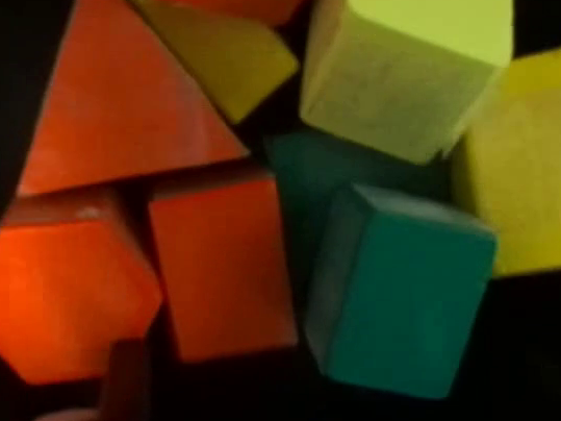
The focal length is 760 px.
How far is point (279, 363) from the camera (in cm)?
19.8
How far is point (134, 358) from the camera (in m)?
0.148
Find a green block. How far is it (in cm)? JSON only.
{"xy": [407, 295], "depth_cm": 13.3}
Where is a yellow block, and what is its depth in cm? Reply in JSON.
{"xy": [557, 164], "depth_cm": 14.0}
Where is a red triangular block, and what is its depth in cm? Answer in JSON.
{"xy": [125, 107], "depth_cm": 14.7}
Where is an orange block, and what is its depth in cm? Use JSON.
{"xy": [62, 295], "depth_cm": 15.1}
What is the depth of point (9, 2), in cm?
16.0
